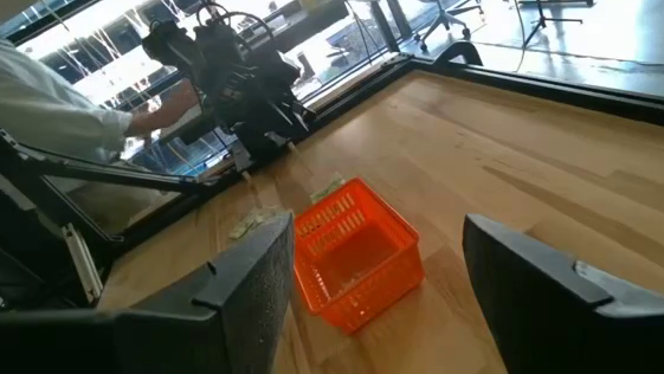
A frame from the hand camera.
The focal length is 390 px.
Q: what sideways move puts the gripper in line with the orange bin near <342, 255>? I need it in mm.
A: left by 15 mm
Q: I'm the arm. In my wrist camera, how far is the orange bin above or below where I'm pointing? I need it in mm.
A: down by 199 mm
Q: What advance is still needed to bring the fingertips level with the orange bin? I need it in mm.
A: ~281 mm
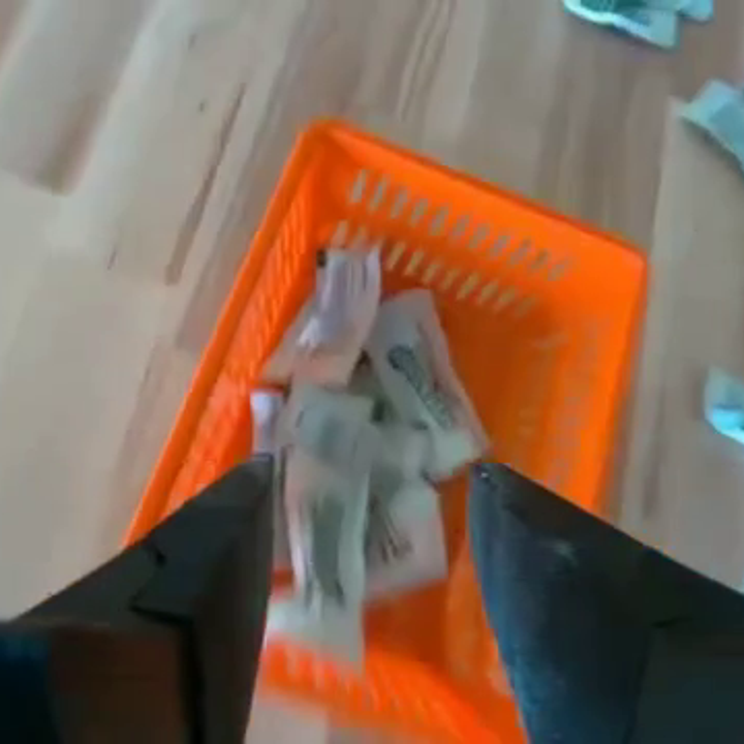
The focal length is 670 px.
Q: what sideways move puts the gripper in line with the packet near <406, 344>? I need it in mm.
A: right by 19 mm
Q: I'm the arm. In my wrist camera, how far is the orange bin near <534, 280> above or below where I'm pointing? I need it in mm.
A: up by 10 mm
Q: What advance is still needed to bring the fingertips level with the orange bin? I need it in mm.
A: ~126 mm
